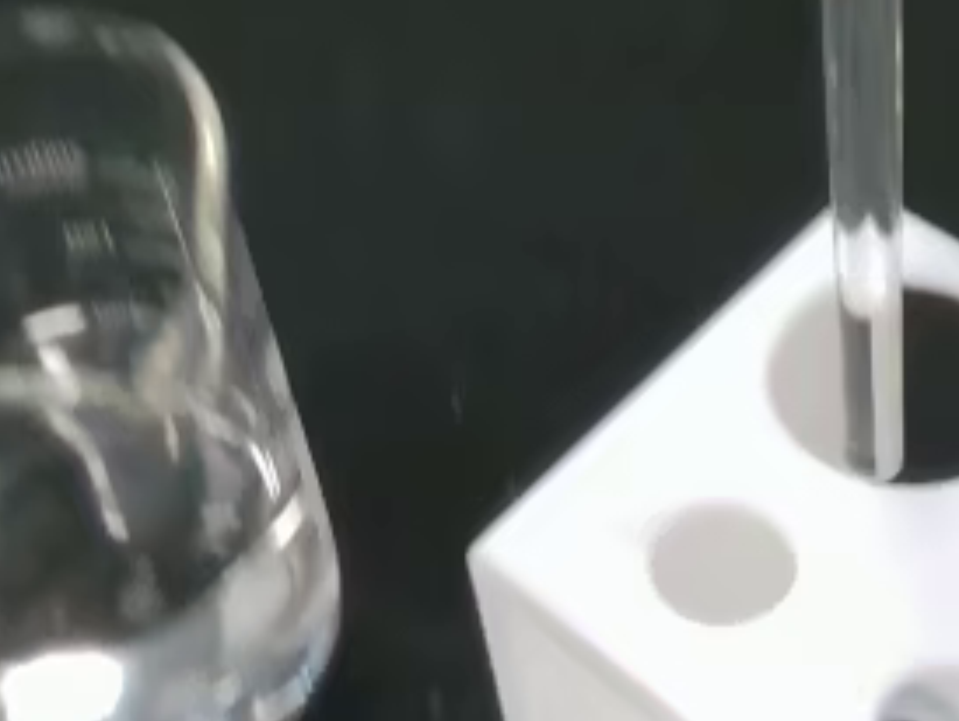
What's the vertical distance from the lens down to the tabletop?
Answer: about 288 mm
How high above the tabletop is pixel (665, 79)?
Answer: about 0 mm
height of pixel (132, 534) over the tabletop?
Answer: about 55 mm
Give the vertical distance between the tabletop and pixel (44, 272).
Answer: about 53 mm
